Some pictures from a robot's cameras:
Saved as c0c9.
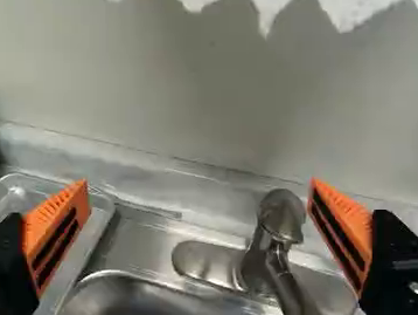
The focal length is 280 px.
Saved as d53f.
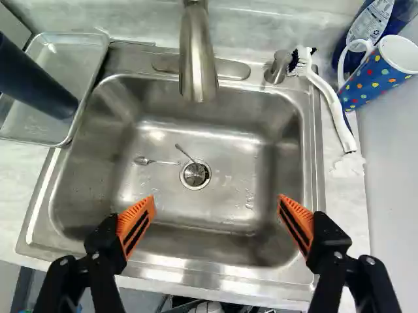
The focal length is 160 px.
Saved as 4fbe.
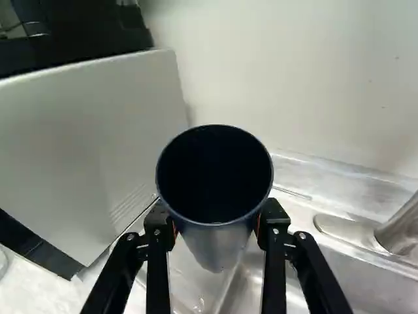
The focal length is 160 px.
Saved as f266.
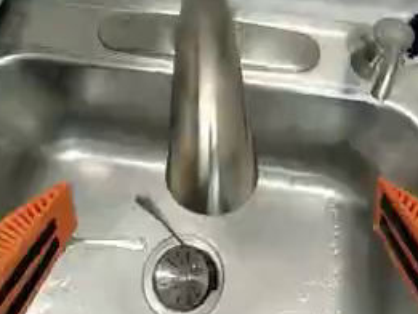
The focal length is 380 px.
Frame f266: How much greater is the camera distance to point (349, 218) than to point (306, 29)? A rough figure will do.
About 5 in.
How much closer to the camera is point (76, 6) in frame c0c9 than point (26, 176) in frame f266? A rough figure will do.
11 in.
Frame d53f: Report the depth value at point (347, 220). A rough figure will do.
About 13 in.
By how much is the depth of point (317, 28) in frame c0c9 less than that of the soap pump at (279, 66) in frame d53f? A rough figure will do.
4 in.
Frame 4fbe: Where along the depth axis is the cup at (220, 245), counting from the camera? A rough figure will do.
About 4 in.
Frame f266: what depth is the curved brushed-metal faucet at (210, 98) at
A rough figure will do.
About 8 in.
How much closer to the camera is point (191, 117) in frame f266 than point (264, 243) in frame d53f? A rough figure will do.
8 in.
